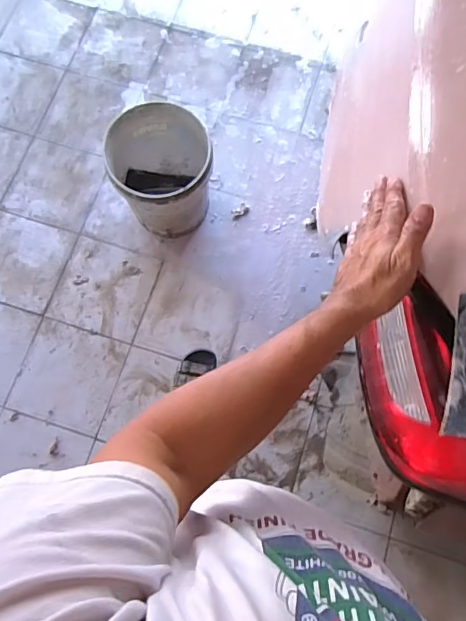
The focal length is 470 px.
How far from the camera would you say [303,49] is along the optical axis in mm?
1796

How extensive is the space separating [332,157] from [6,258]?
1.19 m

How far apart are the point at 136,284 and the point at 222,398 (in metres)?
1.18

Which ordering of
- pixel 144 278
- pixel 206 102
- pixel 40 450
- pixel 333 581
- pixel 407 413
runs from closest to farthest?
pixel 333 581
pixel 407 413
pixel 40 450
pixel 144 278
pixel 206 102

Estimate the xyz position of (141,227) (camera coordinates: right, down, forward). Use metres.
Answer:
(-0.304, -0.275, 1.569)

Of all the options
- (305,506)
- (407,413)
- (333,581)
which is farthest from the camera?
(407,413)

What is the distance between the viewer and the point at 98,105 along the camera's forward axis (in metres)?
1.70

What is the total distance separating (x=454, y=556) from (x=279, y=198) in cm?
117.6

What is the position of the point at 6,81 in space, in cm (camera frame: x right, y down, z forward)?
(-82.9, -84.0, 173.7)

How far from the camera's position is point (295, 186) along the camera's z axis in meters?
1.62

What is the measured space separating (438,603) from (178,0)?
221.0cm

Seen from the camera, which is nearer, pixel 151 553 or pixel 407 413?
pixel 151 553

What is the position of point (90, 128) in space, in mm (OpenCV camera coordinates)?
(-503, -644, 1671)

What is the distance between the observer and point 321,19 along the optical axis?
1.80 meters

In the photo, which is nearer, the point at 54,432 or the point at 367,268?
the point at 367,268

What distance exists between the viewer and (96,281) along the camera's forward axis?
1.53m

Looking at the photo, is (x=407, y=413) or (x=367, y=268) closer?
(x=367, y=268)

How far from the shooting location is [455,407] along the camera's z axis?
0.41m

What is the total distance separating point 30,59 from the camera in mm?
1757

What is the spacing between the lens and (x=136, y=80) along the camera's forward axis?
68.24 inches

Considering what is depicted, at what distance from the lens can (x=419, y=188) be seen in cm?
50.6

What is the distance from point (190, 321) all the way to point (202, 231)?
12.36 inches

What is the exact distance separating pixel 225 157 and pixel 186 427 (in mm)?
1417
